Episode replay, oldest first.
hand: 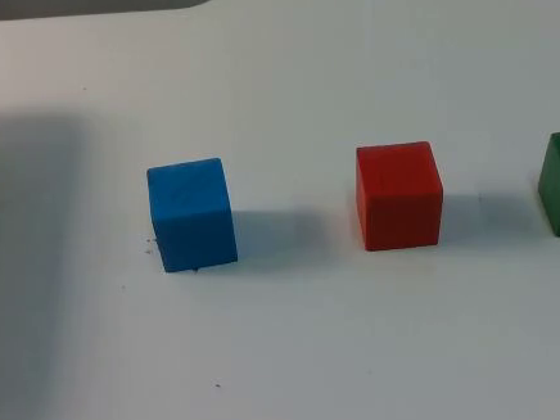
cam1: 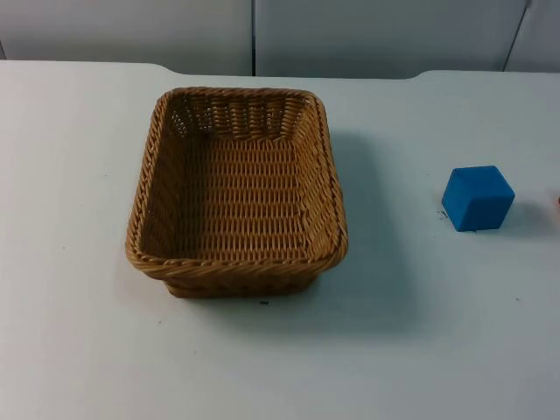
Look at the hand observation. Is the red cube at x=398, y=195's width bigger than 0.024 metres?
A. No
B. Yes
B
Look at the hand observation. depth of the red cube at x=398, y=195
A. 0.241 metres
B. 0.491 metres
B
